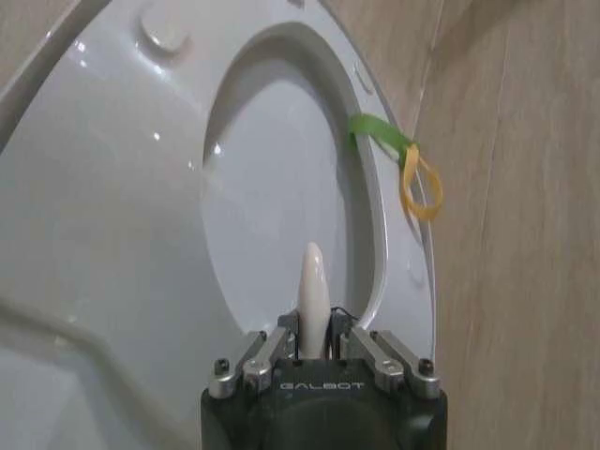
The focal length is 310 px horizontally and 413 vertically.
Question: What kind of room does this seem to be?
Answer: A bathroom

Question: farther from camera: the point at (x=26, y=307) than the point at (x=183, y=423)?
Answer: no

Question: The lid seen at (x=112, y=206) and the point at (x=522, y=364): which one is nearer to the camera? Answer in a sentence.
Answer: The nearer to the camera, of the lid seen at (x=112, y=206) and the point at (x=522, y=364), is the lid seen at (x=112, y=206).

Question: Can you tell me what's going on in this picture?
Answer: A black robotic gripper holds a smooth, white, tapered object in front of a glossy white toilet seat that has a green and yellow strap attached to its edge.

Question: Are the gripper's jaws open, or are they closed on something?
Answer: They are closed around a white, tapered object.

